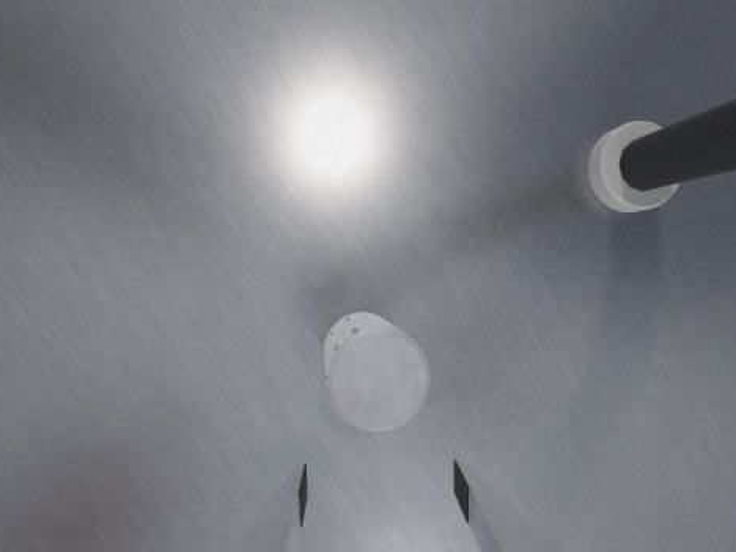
[request] Checking: how far is the spot at pixel (667, 533) from my camera right now, in meters? Reply in plain English.
[reply] The spot at pixel (667, 533) is at a depth of 0.422 m.
[request] Tell me the distance from the camera to the can at (375, 371). Use meters. Reply in plain English.
[reply] The picture puts the can at (375, 371) at a depth of 0.266 m.
[request] I'd like the distance from the camera to the spot at pixel (489, 310). Use meters. Reply in plain English.
[reply] The spot at pixel (489, 310) sits 0.393 m from the camera.
[request] How far away from the viewer does the spot at pixel (590, 73) sit, in meters? Reply in plain English.
[reply] The distance from the camera to the spot at pixel (590, 73) is 0.405 m.
[request] Quick one: depth of the spot at pixel (588, 360), in meters? Reply in plain English.
[reply] In this image, the depth of the spot at pixel (588, 360) is roughly 0.408 m.
[request] How far off is the spot at pixel (312, 486) from whoever took this picture, in meters? Reply in plain English.
[reply] The spot at pixel (312, 486) is at a depth of 0.370 m.
[request] How distant is the can at (375, 371) from the spot at pixel (312, 486), in meters? Reply in plain English.
[reply] The segment joining the spot at pixel (312, 486) and the can at (375, 371) has a length of 0.183 m.
[request] Tell me the distance from the camera to the spot at pixel (420, 499). Use meters. Reply in plain English.
[reply] The spot at pixel (420, 499) is at a depth of 0.385 m.
